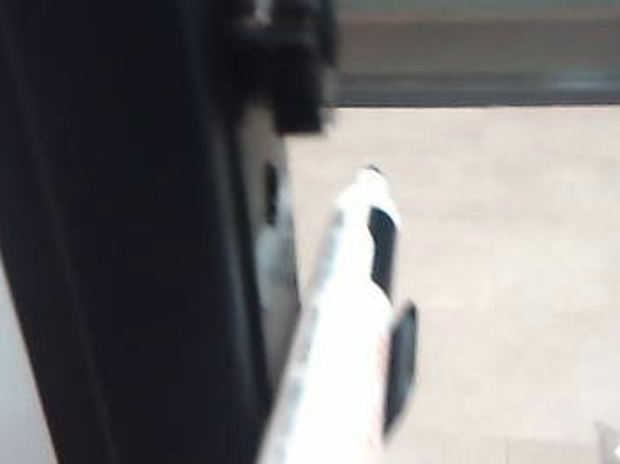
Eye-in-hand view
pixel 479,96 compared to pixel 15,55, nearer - pixel 15,55
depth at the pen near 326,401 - 10.7 centimeters
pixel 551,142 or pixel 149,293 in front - pixel 149,293
